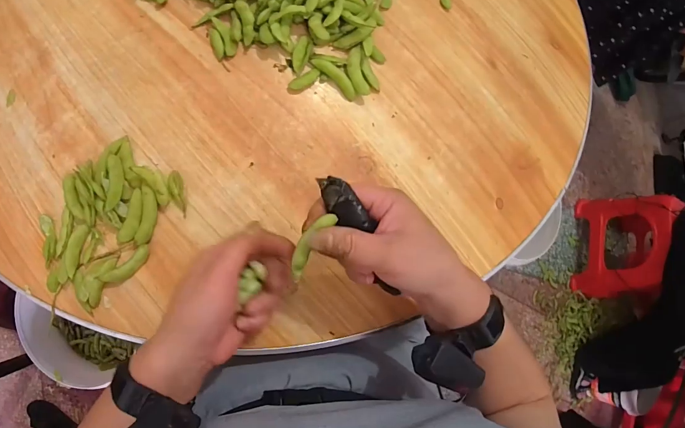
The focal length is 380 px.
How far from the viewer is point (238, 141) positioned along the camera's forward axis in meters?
0.344

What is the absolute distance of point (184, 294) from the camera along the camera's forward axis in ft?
0.798

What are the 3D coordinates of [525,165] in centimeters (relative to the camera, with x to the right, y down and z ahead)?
(22.6, -5.6, 42.6)

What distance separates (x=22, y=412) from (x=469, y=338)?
138.6 cm

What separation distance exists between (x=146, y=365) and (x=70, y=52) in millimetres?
335

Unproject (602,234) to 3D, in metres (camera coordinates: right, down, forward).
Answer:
(1.035, 0.085, 1.249)

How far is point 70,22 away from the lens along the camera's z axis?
0.310 meters

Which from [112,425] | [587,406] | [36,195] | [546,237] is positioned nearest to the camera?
[112,425]

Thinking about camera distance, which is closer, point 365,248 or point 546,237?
point 365,248

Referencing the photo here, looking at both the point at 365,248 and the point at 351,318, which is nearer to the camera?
the point at 365,248

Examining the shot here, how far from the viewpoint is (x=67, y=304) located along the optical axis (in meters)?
0.281

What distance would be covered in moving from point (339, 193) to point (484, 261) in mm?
214

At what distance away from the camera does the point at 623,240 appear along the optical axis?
1465 millimetres

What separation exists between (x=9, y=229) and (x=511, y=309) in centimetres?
140.1

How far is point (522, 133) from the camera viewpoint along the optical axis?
0.432 meters

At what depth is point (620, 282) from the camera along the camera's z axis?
1177 mm

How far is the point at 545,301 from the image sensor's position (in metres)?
1.312

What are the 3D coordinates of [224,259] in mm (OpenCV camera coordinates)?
(-80, 31, 252)

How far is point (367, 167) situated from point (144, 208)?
0.213 meters

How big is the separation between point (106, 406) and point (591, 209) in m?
1.625

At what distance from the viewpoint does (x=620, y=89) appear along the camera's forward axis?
5.198 ft

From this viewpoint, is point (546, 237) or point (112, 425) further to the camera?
point (546, 237)

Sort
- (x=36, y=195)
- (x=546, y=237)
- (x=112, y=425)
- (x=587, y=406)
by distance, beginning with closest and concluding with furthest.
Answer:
(x=112, y=425)
(x=36, y=195)
(x=546, y=237)
(x=587, y=406)
